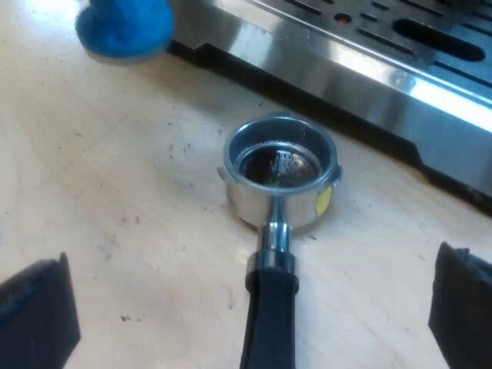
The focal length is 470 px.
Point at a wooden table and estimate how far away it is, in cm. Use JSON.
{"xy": [131, 192], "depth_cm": 27.0}
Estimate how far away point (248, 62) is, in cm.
30.4
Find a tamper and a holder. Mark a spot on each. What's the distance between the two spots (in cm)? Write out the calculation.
Tamper: pixel (123, 27), depth ≈ 23.0 cm
Holder: pixel (280, 173), depth ≈ 25.8 cm
Gap in the image plane ≈ 10.5 cm
Depth gap = 25.8 − 23.0 = 2.8 cm
Distance = √(gap in the image plane² + depth gap²) = √(10.5² + 2.8²) = 10.9 cm
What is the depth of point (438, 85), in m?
0.252
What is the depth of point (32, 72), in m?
0.328
